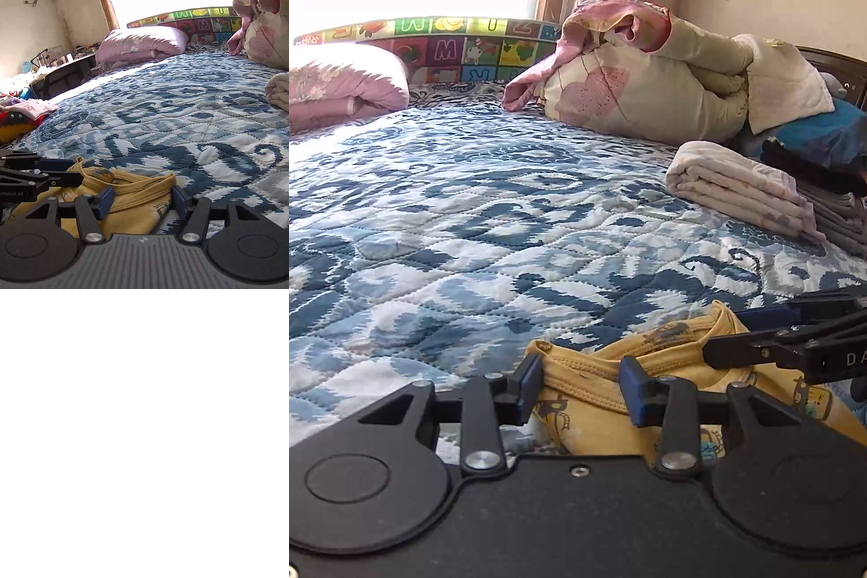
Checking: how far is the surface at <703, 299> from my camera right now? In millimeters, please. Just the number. 244
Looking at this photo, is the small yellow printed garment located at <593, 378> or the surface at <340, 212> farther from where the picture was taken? surface at <340, 212>
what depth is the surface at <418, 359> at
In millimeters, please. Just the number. 154
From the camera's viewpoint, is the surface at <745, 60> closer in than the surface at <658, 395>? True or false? False.
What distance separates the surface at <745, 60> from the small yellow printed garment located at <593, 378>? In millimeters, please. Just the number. 1003
